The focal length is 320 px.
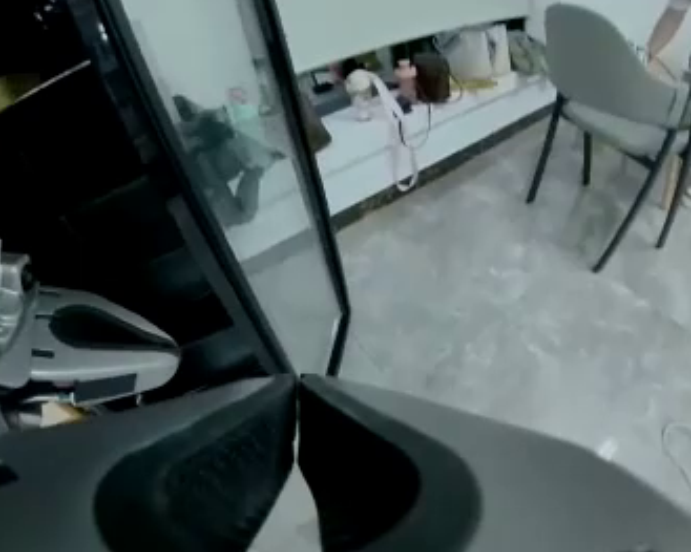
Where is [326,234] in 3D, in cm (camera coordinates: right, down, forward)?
(-4.6, -10.5, 79.3)

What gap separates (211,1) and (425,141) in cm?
116.5

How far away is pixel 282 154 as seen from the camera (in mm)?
558

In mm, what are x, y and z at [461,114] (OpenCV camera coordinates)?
(573, -749, 1374)

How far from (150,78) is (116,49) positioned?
4.2 centimetres

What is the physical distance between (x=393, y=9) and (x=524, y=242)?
1.104 metres

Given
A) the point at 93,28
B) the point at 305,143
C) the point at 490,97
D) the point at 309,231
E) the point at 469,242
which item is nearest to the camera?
the point at 93,28

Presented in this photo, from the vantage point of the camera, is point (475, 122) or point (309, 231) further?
point (475, 122)

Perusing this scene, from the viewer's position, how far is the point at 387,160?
4.217 ft

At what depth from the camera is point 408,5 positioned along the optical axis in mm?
1095

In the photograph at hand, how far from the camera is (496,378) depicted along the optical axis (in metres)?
0.859

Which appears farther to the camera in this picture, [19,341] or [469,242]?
[469,242]

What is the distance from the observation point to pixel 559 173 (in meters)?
1.421

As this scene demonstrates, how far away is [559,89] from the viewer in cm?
82.3

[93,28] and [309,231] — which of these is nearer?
[93,28]

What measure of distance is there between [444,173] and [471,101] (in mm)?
376

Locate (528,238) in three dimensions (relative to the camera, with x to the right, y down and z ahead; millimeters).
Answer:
(716, -128, 1181)

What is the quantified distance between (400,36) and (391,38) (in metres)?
0.049

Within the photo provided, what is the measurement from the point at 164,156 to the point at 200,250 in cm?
11.8

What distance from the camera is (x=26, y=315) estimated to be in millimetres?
142

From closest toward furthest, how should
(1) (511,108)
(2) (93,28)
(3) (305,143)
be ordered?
(2) (93,28) < (3) (305,143) < (1) (511,108)

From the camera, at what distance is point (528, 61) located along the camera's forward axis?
53.18 inches

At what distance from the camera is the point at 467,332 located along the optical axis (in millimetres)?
969
